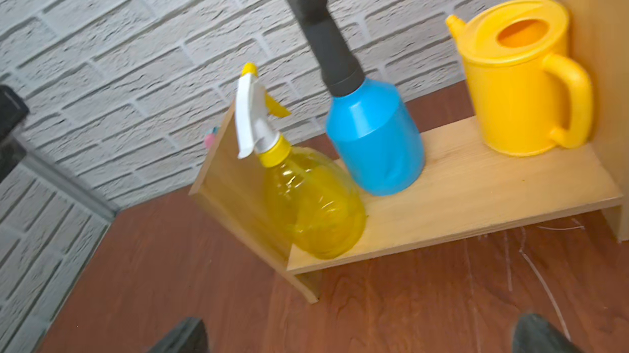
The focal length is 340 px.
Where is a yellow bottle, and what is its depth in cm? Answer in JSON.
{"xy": [315, 203], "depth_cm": 34.5}
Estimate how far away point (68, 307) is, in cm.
69.3
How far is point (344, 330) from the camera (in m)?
0.415
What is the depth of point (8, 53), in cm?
60.8
